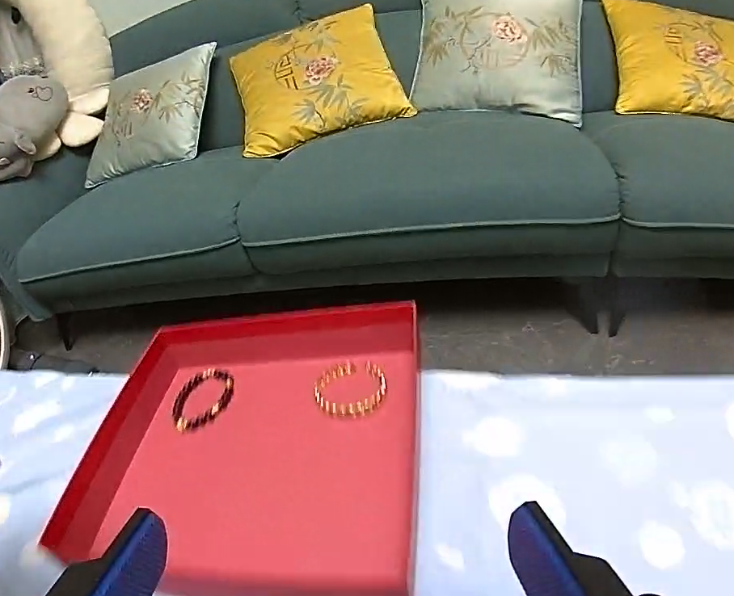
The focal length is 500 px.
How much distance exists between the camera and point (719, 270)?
2.505 feet

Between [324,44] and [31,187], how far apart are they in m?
0.899

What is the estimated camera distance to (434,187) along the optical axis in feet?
2.761

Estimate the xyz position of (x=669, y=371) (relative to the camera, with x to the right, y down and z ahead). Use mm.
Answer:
(604, 124, 850)

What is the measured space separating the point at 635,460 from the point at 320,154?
0.871 meters

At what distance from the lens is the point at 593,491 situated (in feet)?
0.895

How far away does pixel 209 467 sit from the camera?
34.5 cm

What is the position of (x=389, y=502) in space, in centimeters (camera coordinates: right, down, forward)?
(1.5, 12.9, 29.7)

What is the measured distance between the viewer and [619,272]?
34.03 inches

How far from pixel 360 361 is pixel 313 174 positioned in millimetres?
620

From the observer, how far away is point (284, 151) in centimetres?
115.8

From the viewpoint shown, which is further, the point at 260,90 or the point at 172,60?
the point at 172,60

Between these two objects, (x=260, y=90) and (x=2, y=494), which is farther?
(x=260, y=90)

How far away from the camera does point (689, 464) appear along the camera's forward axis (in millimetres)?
270

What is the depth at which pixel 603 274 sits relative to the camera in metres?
0.885

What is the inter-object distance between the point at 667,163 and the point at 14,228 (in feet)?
5.020

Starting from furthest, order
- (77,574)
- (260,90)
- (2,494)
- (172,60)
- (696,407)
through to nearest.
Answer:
1. (172,60)
2. (260,90)
3. (2,494)
4. (696,407)
5. (77,574)
